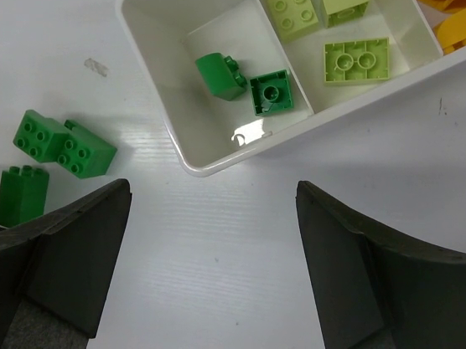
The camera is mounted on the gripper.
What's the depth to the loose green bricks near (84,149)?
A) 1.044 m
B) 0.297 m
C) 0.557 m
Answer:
B) 0.297 m
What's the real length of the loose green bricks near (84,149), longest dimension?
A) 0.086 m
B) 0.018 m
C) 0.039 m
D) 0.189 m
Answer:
A) 0.086 m
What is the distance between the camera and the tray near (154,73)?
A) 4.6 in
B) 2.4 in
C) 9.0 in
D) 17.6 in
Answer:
C) 9.0 in
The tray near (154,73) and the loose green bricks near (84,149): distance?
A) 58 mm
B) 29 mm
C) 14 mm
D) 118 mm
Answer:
D) 118 mm
